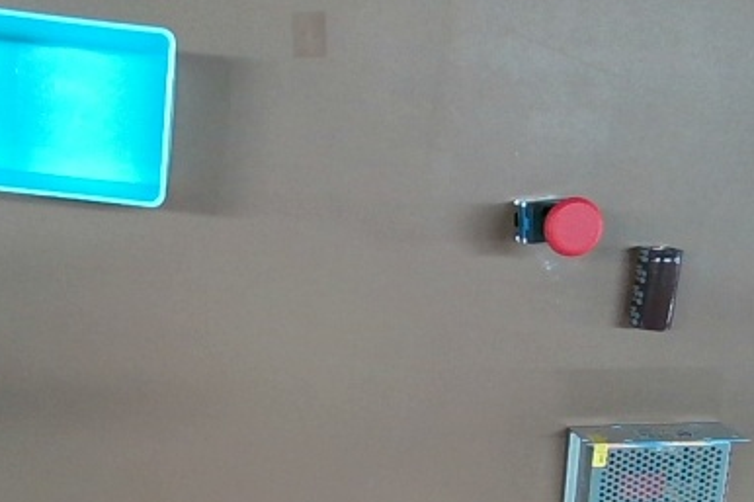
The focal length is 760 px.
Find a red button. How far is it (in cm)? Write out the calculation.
Position in the image: (573, 221)
Edges: (544, 226), (602, 226)
Size in the image = 602 - 544 = 58 px
Real size ≈ 3.9 cm
Distance = focal length * real size / size in the image = 760 * 3.9 / 58 = 51.1 cm
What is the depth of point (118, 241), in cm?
56.2
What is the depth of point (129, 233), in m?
0.560
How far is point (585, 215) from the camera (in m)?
0.500
